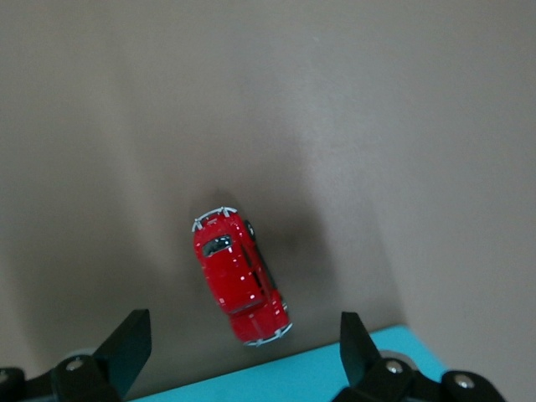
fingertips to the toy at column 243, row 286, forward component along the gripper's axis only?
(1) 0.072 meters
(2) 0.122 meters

(1)

